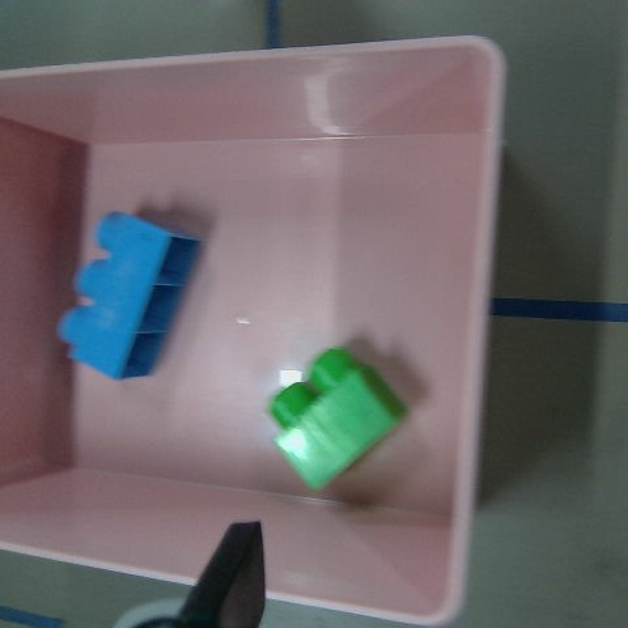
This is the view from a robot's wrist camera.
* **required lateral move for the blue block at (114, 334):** Left.
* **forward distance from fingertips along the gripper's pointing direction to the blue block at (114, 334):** 0.207 m.
